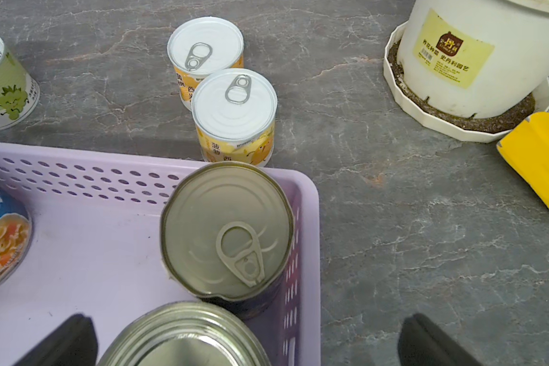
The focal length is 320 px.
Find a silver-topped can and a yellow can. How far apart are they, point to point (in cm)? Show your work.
Silver-topped can: pixel (227, 217), depth ~ 18.0 cm
Yellow can: pixel (208, 41), depth ~ 32.2 cm
Offset in the image plane ~ 13.8 cm
Depth offset = 32.2 - 18.0 = 14.2 cm
Total distance = sqrt(offset in the image plane**2 + depth offset**2) = sqrt(13.8**2 + 14.2**2) = 19.8 cm
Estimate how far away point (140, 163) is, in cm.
24.0
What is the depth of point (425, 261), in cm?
27.0
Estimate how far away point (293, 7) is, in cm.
43.6
